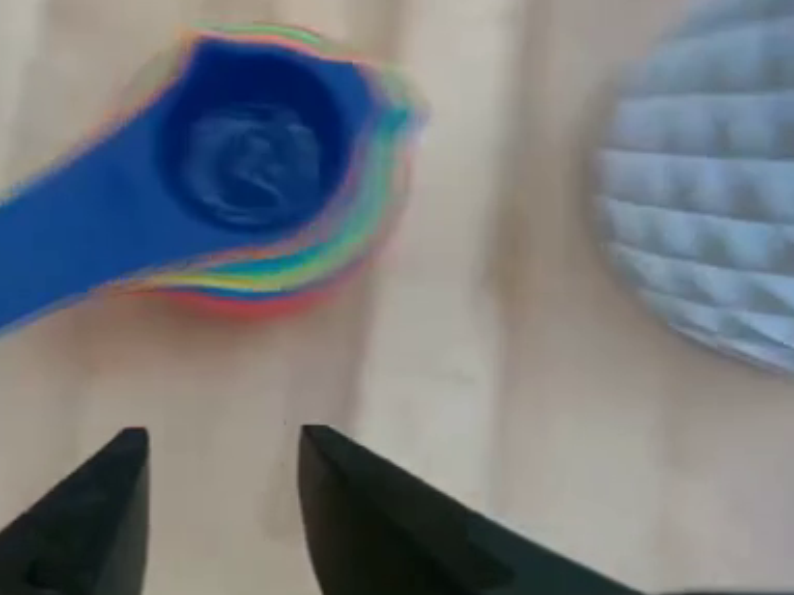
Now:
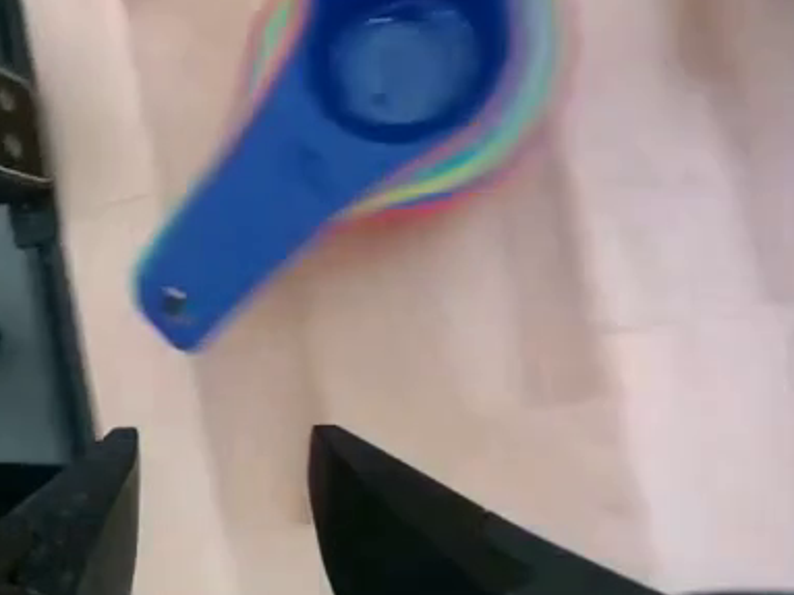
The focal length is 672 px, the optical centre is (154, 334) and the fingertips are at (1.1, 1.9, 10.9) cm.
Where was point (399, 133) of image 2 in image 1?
[225, 222]
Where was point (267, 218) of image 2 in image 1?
[72, 249]
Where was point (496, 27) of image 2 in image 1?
[338, 158]
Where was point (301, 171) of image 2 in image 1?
[122, 214]
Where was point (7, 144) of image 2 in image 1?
out of view
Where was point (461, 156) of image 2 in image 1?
[272, 267]
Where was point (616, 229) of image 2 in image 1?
[388, 401]
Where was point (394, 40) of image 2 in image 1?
[249, 134]
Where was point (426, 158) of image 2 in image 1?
[242, 252]
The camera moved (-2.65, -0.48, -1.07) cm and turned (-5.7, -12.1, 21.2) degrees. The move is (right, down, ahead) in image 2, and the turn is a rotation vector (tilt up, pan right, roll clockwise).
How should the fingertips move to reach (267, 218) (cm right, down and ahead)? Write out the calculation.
In image 1: (72, 249)
Lens distortion: small
Corrected for the turn = (72, 249) rotated by (5.7, 12.1, -21.2) degrees = (173, 192)
Parallax in x = 173 − 267 = -94 px
Pixels from centre = 173 − 154 = 19 px
Depth = (focal length × move right − pixels from centre × move ahead) ÷ parallax = (672 × (-2.65) − 19 × (-1.07)) ÷ (-94) = (-1780.8 − (-20.33)) ÷ (-94) = -1760.47 ÷ (-94) = 18.7 cm
Right of the camera = (x − centre x) × depth ÷ focal length = (267 − 154) × 18.7 ÷ 672 = 3.1 cm
Down from the camera = (y − centre y) × depth ÷ focal length = (218 − 334) × 18.7 ÷ 672 = -3.2 cm
From the fingertips = (right, down, depth) − fingertips = (3.1, -3.2, 18.7) − (1.1, 1.9, 10.9) = (2.0, -5.1, 7.8) cm
Between the fingers? no
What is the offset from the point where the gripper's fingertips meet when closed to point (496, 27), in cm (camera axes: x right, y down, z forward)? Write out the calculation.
In image 1: (338, 158)
Lens distortion: small
Corrected for the turn = (338, 158) rotated by (5.7, 12.1, -21.2) degrees = (408, -20)
Parallax in x = 408 − 496 = -88 px
Pixels from centre = 408 − 154 = 254 px
Depth = (focal length × move right − pixels from centre × move ahead) ÷ parallax = (672 × (-2.65) − 254 × (-1.07)) ÷ (-88) = (-1780.8 − (-271.78)) ÷ (-88) = -1509.02 ÷ (-88) = 17.1 cm
Right of the camera ≈ 8.8 cm
Down from the camera ≈ -7.9 cm
From the fingertips = (right, down, depth) − fingertips = (8.8, -7.9, 17.1) − (1.1, 1.9, 10.9) = (7.7, -9.8, 6.2) cm
Between the fingers? no
